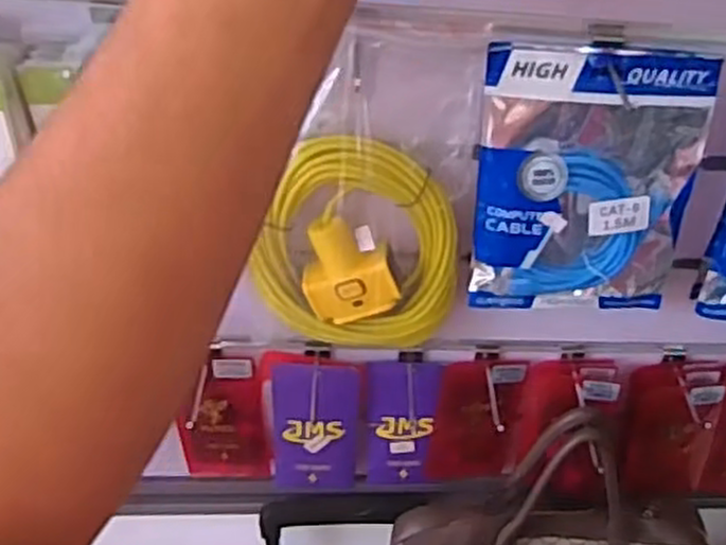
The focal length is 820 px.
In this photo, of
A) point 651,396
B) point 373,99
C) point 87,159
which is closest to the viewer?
point 87,159

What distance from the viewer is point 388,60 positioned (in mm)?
618

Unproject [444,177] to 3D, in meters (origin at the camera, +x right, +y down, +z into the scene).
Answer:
(0.068, -0.073, 0.654)

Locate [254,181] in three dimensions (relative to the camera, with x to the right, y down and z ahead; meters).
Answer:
(-0.032, -0.027, 0.270)

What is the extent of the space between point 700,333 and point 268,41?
68.0 cm

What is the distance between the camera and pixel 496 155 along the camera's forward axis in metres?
0.646

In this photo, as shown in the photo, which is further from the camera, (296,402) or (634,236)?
(296,402)

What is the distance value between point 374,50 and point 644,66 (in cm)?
19.9

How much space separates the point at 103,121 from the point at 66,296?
5.0cm

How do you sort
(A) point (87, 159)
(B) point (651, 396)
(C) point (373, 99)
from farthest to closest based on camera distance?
(B) point (651, 396) > (C) point (373, 99) > (A) point (87, 159)

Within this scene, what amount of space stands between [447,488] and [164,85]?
712 millimetres

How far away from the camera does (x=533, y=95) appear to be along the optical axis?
61.5 centimetres

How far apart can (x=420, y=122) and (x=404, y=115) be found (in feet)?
0.044

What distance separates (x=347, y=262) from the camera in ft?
2.255

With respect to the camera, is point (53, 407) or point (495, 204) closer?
point (53, 407)

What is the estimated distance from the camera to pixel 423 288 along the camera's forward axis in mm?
712

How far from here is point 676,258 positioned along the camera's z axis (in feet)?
2.330

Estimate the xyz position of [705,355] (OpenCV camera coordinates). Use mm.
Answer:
(351, 84, 790)

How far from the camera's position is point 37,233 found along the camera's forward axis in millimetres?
246

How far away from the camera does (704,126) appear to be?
0.623 m

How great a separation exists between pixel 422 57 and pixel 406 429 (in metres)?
0.381

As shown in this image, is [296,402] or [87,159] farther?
[296,402]

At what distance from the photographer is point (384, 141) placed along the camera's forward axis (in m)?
0.635
